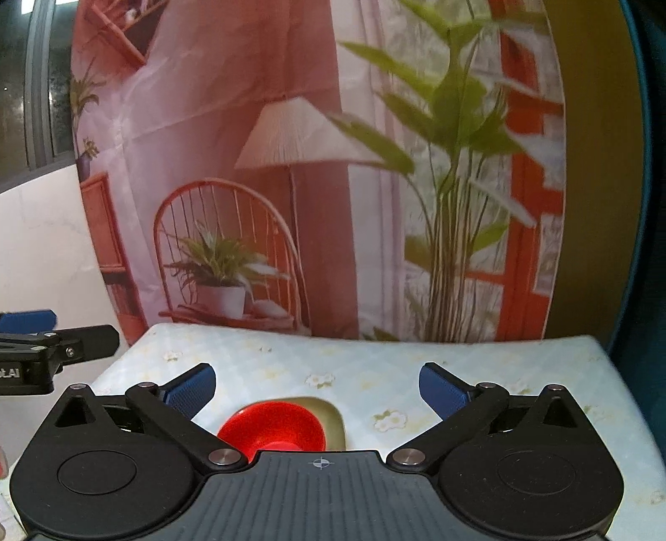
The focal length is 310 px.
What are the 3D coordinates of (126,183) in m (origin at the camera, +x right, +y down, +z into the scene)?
(-0.544, -0.241, 0.687)

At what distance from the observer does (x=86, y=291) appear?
2.945 ft

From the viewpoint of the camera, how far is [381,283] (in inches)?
23.77

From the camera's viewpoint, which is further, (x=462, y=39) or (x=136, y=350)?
(x=136, y=350)

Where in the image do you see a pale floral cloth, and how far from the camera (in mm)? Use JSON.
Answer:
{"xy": [374, 367], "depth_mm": 499}

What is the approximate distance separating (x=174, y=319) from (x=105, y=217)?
382 millimetres

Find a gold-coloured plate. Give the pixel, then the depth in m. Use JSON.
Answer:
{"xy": [330, 411], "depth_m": 0.374}

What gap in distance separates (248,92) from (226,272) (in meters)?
0.40

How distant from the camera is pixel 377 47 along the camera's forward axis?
432 mm

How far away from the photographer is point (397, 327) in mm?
627

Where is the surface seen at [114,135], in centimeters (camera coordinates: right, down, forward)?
(-57.7, -37.7, 64.1)

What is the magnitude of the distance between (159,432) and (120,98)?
891 millimetres

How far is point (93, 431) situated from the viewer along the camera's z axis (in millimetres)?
50

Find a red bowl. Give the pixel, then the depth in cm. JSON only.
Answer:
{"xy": [274, 426], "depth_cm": 32.6}

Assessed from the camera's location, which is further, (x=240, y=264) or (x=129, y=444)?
(x=240, y=264)

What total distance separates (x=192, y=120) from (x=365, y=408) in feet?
2.10

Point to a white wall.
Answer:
(39, 250)

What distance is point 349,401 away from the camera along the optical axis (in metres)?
0.43

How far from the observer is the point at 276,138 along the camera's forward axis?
0.55 m

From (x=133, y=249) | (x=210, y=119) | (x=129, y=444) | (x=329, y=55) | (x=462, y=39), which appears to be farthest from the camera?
(x=133, y=249)

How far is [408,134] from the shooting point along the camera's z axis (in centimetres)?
48.2
